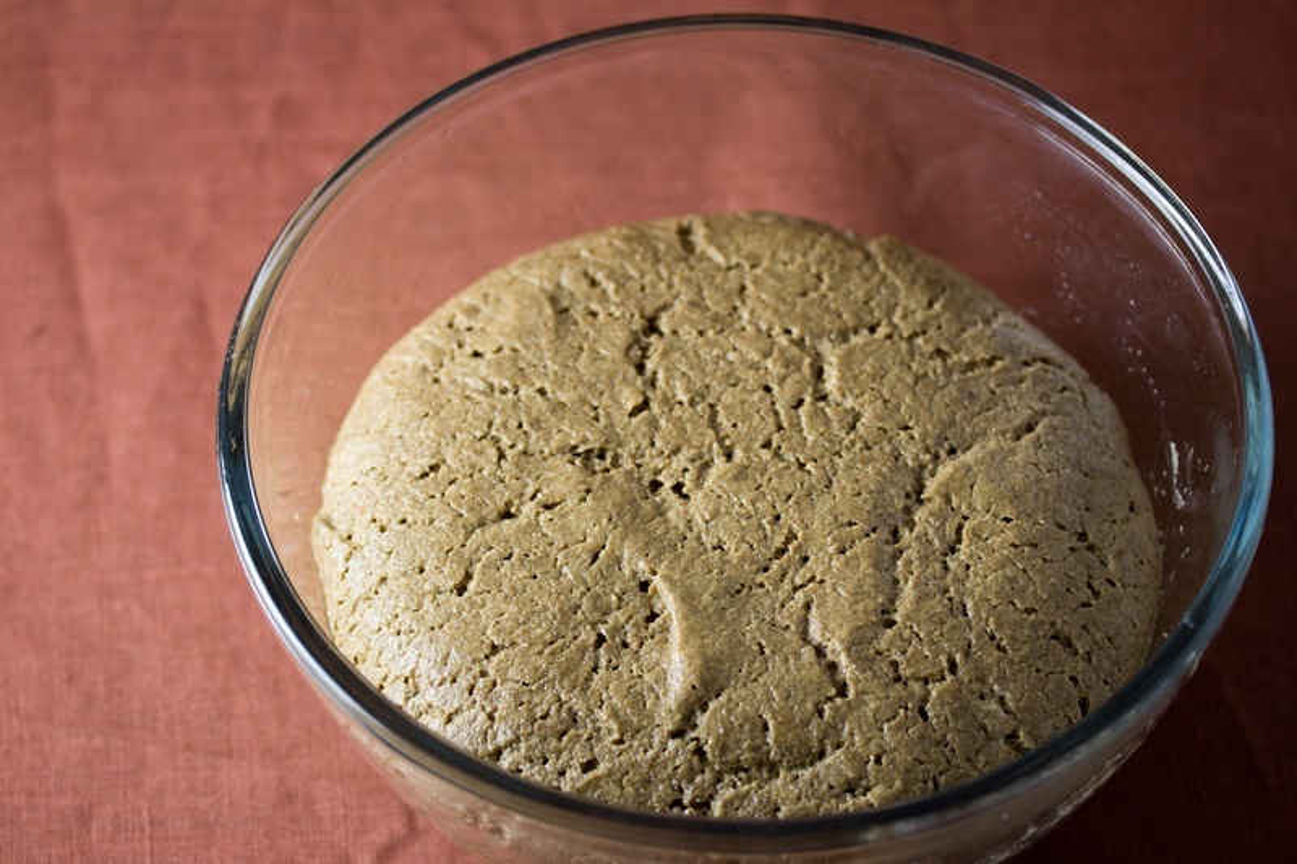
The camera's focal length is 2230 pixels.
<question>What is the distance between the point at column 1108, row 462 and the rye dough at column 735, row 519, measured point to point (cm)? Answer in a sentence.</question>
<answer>The 3D distance between the point at column 1108, row 462 and the rye dough at column 735, row 519 comes to 9.9 cm.</answer>
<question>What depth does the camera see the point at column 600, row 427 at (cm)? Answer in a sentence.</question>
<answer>The point at column 600, row 427 sits 55.3 cm from the camera.</answer>
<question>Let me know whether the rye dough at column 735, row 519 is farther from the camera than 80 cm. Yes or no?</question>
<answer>No.</answer>
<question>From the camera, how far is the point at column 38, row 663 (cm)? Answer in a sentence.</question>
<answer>The point at column 38, row 663 has a depth from the camera of 60.6 cm.</answer>
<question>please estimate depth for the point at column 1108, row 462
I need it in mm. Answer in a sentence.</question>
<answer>From the viewpoint of this photo, the point at column 1108, row 462 is 559 mm away.</answer>
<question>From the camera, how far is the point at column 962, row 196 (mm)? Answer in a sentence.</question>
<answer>From the lens, the point at column 962, row 196 is about 641 mm away.</answer>
